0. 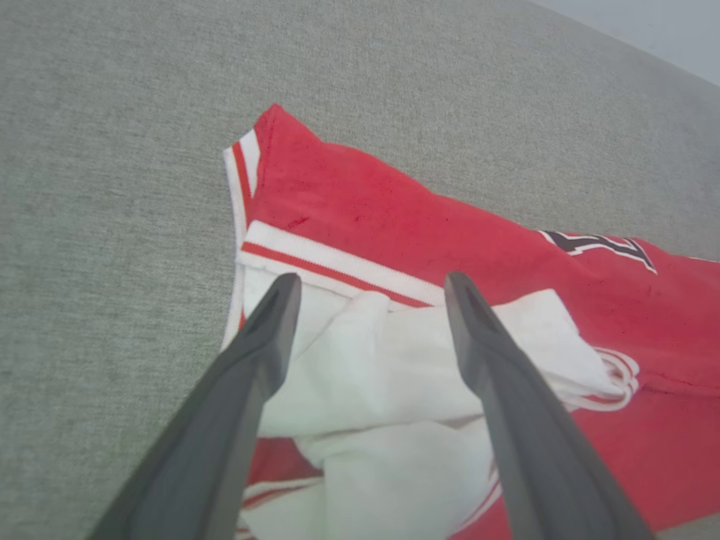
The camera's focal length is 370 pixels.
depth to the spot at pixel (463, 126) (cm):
21.6
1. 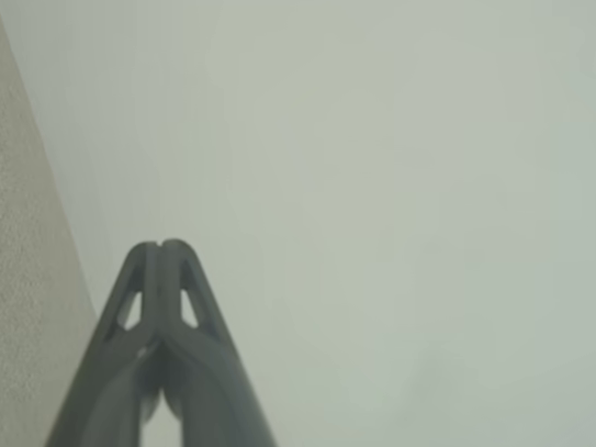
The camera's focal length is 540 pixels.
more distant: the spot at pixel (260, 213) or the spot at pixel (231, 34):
spot at pixel (260, 213)
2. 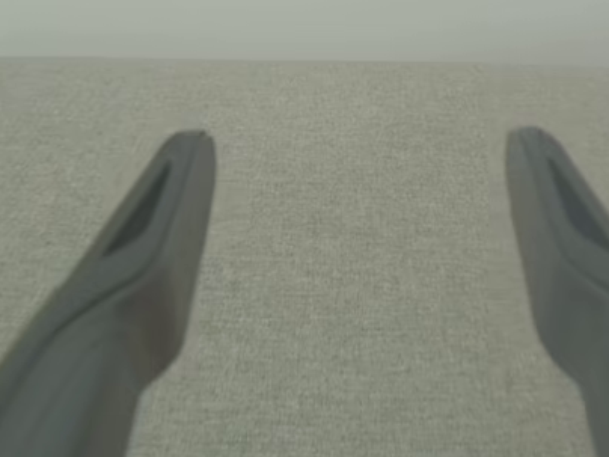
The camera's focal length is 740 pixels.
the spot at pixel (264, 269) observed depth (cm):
31.2
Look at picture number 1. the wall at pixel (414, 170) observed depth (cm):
72.7
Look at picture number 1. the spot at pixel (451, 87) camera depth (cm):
66.2
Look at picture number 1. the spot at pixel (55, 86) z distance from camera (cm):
58.3
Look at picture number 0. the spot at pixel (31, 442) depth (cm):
11.9
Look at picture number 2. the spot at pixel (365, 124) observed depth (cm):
40.2
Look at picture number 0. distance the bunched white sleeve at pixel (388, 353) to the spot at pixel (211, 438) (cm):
8.5
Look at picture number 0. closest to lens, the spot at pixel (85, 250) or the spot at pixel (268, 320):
spot at pixel (268, 320)
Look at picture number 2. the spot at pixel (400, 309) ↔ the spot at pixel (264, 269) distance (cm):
5.9
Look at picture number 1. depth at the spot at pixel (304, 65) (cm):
61.9
